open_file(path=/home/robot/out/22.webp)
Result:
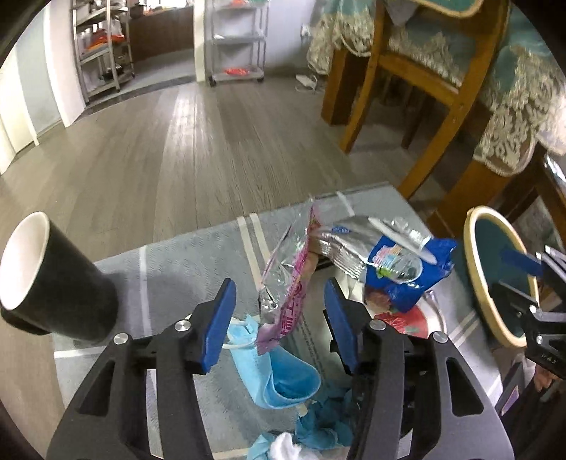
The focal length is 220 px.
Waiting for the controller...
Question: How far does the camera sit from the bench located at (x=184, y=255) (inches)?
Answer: 8.2 in

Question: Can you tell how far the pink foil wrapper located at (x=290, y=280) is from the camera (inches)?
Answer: 5.0 in

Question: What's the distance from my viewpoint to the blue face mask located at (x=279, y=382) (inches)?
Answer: 4.7 in

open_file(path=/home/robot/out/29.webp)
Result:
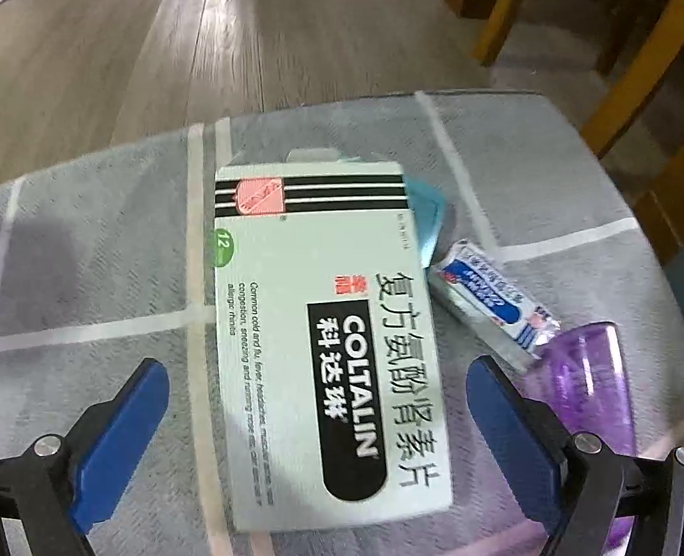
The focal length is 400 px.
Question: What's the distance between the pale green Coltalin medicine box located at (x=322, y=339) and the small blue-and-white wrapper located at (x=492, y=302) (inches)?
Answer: 2.9 in

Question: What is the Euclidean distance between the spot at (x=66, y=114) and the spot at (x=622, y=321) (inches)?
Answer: 30.9 in

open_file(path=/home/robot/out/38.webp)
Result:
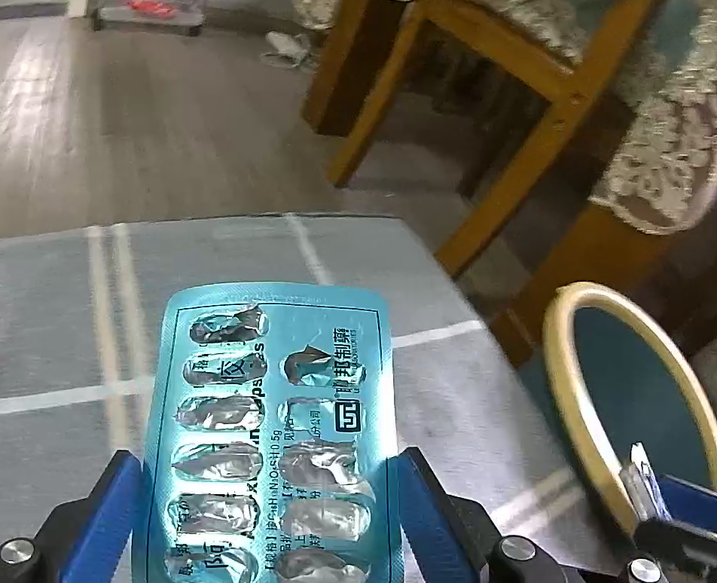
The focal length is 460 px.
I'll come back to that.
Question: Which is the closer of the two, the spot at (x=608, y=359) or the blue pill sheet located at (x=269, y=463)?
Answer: The blue pill sheet located at (x=269, y=463)

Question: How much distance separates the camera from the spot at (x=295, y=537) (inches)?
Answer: 3.9 in

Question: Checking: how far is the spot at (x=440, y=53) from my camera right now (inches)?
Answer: 59.8 in

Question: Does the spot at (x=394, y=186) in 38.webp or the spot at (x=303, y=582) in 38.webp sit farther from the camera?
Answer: The spot at (x=394, y=186) in 38.webp

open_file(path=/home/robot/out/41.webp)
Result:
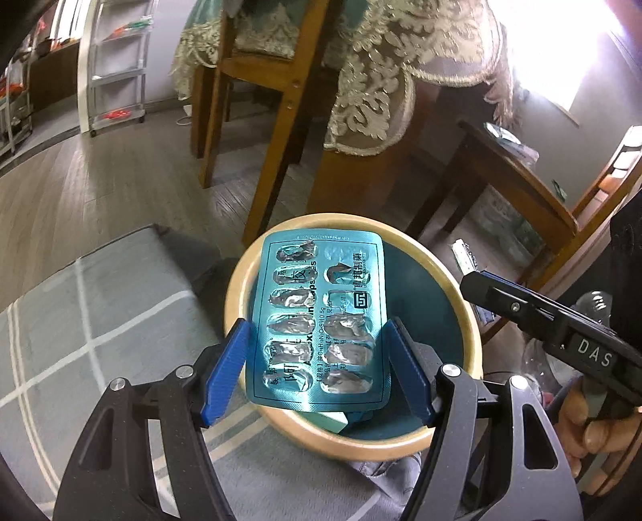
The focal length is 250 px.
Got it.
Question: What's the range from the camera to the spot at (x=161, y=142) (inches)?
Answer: 32.1 in

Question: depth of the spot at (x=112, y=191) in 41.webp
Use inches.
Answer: 22.3 in

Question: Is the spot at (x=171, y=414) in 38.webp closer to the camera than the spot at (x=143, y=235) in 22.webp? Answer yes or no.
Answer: Yes

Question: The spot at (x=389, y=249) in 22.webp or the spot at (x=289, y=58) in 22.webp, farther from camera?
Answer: The spot at (x=289, y=58) in 22.webp

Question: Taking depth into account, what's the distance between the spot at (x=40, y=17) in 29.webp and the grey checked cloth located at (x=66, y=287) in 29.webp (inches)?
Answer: 50.4 in

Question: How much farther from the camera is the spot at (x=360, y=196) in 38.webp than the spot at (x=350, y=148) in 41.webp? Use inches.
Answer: 21.8 in

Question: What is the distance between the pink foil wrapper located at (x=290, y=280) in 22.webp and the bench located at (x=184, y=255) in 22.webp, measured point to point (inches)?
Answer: 5.2 in

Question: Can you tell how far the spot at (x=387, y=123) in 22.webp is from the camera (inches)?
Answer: 39.1 in

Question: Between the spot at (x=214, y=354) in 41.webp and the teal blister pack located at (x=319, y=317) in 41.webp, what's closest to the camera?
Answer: The spot at (x=214, y=354) in 41.webp

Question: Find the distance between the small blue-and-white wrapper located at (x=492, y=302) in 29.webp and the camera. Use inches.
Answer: 5.9 in

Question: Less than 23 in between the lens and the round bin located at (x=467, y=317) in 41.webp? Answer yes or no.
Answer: Yes

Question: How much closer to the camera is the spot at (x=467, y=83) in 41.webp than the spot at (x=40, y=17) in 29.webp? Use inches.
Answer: 22.4 in

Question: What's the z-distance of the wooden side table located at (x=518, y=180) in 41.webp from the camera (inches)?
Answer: 14.8 in

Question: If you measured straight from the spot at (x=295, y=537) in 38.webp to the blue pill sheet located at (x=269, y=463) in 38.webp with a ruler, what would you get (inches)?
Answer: 0.8 in

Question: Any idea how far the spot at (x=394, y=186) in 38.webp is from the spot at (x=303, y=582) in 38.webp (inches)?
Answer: 36.1 in

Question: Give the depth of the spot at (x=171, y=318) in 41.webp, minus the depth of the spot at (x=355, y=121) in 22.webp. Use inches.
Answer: -18.4 in

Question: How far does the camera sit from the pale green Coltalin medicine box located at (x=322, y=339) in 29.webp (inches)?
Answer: 4.8 in

